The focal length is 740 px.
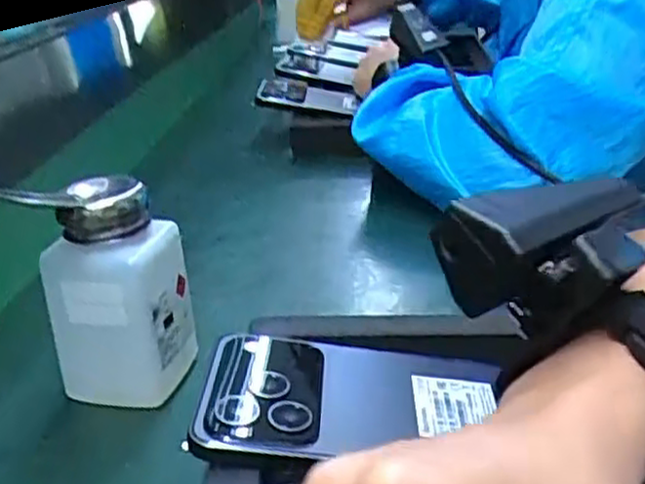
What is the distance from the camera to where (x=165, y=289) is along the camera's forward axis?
1.173ft

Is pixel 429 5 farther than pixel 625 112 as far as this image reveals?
Yes

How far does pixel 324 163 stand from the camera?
721 mm

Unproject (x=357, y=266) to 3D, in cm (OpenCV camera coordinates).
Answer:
(2.5, 1.7, 51.8)

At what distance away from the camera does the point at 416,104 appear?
581 millimetres

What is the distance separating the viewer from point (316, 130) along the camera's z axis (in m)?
0.73

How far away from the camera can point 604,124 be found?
511 millimetres

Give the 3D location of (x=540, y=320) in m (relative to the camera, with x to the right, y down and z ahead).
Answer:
(0.066, 0.024, 0.221)

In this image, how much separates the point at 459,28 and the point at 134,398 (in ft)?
3.19

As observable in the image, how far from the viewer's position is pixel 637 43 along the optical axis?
534mm

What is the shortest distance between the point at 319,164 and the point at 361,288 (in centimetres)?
25.3

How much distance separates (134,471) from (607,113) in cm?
38.4

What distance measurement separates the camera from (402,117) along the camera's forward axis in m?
0.58

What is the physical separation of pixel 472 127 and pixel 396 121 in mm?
64

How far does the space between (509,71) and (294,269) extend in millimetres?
206

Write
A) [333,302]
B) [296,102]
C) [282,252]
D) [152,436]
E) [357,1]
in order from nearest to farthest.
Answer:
[152,436] → [333,302] → [282,252] → [296,102] → [357,1]

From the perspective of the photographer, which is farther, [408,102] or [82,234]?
[408,102]

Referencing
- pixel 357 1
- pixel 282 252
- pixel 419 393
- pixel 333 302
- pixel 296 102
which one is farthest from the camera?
pixel 357 1

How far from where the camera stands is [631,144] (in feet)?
1.74

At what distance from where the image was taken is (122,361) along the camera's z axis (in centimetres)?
35.1

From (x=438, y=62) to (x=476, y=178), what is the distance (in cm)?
14.7

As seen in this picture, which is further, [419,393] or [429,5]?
[429,5]

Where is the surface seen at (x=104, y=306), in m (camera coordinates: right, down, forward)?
(-0.097, 0.029, 0.338)
